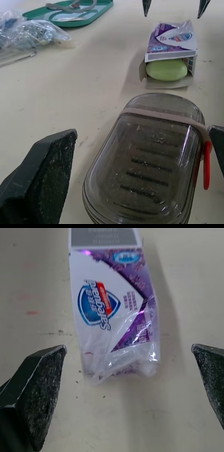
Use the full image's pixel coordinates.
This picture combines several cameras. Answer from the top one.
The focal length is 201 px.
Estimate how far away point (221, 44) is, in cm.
30.1
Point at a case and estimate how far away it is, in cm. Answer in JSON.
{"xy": [147, 162], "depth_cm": 11.8}
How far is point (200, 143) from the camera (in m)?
0.131
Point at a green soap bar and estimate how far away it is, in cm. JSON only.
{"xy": [167, 70], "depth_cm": 23.1}
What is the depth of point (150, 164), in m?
0.116
